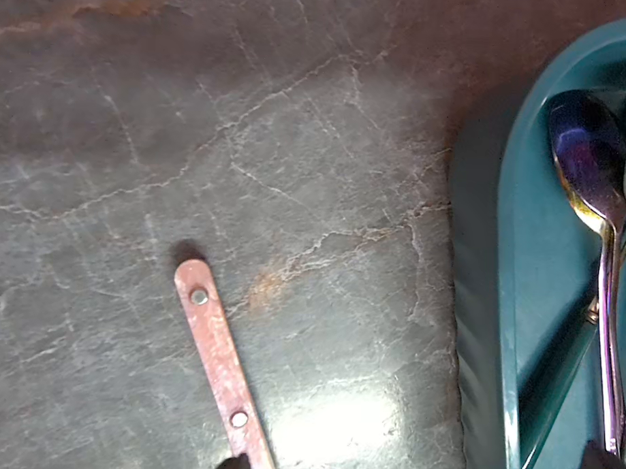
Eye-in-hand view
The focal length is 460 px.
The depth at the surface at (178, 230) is 17.6 centimetres.
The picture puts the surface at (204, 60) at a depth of 16.7 centimetres.
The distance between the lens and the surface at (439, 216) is 18.8 centimetres.
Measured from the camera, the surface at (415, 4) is 17.0 centimetres away.
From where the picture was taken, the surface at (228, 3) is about 16.4 centimetres away.
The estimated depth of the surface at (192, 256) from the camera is 17.9 centimetres.
